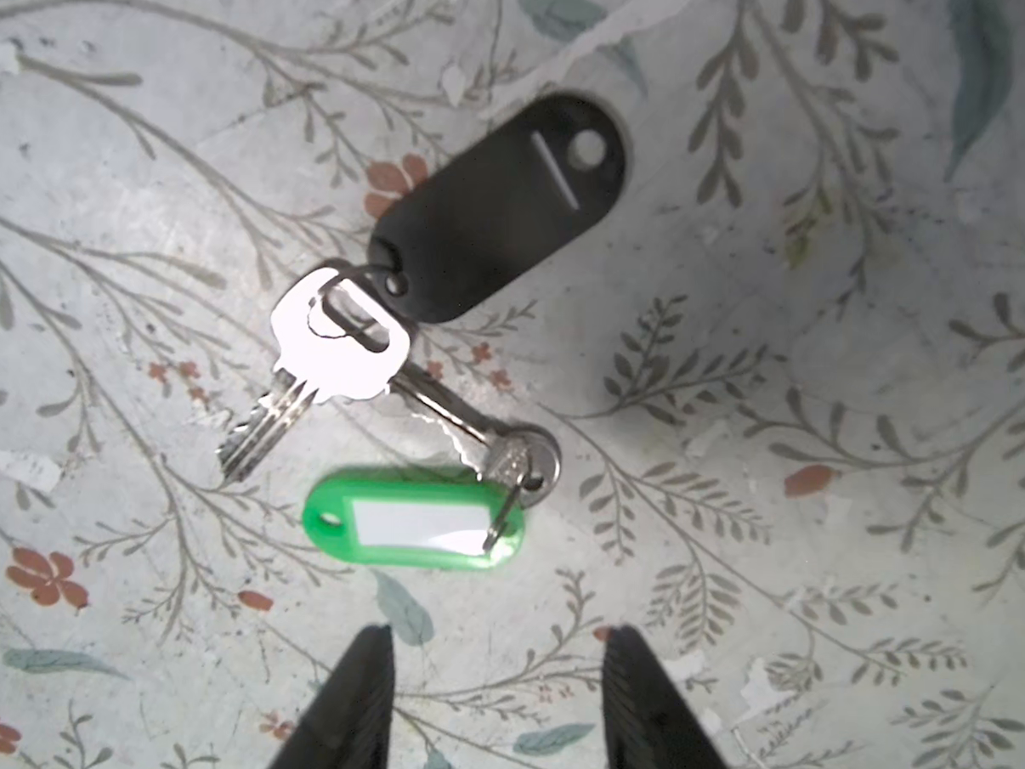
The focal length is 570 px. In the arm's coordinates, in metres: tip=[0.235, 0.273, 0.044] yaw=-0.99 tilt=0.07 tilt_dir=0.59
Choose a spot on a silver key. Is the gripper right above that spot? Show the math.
Silver key: pixel (334, 340)
Going straight down, the gripper lands at: (495, 525)
Gap right in the picture: about -0.030 m
Gap up in the picture: about 0.040 m
Picture right, in the arm's axes = (cos(yaw), sin(yaw)) = (cos(-0.99), sin(-0.99)) = (0.549, -0.836)
Picture up, in the arm's axes = (-sin(yaw), cos(yaw)) = (0.836, 0.549)
Move = gap right * picture right + gap up * picture up = -0.030 * (0.549, -0.836) + 0.040 * (0.836, 0.549) = (0.017, 0.047) m
Target = tip + move = (0.235, 0.273) + (0.017, 0.047) = (0.252, 0.320) m
Length of the move = sqrt(0.017^2 + 0.047^2) = 0.050 m
Lined up (within 0.02 m)? 0.050 >= 0.02, so no
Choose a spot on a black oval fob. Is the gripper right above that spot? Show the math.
Black oval fob: pixel (501, 206)
Going straight down, the gripper lands at: (495, 525)
Gap right in the picture: about 0.001 m
Gap up in the picture: about 0.064 m
Picture right, in the arm's axes = (cos(yaw), sin(yaw)) = (cos(-0.99), sin(-0.99)) = (0.549, -0.836)
Picture up, in the arm's axes = (-sin(yaw), cos(yaw)) = (0.836, 0.549)
Move = gap right * picture right + gap up * picture up = 0.001 * (0.549, -0.836) + 0.064 * (0.836, 0.549) = (0.054, 0.034) m
Target = tip + move = (0.235, 0.273) + (0.054, 0.034) = (0.289, 0.307) m
Length of the move = sqrt(0.054^2 + 0.034^2) = 0.064 m
Lined up (within 0.02 m)? 0.064 >= 0.02, so no
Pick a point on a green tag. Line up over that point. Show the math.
Green tag: pixel (413, 520)
Going straight down, the gripper lands at: (495, 525)
Gap right in the picture: about -0.017 m
Gap up in the picture: about 0.002 m
Picture right, in the arm's axes = (cos(yaw), sin(yaw)) = (cos(-0.99), sin(-0.99)) = (0.549, -0.836)
Picture up, in the arm's axes = (-sin(yaw), cos(yaw)) = (0.836, 0.549)
Move = gap right * picture right + gap up * picture up = -0.017 * (0.549, -0.836) + 0.002 * (0.836, 0.549) = (-0.008, 0.015) m
Target = tip + move = (0.235, 0.273) + (-0.008, 0.015) = (0.227, 0.288) m
Length of the move = sqrt((-0.008)^2 + 0.015^2) = 0.017 m
Lined up already (within 0.02 m)? 0.017 < 0.02, so yes
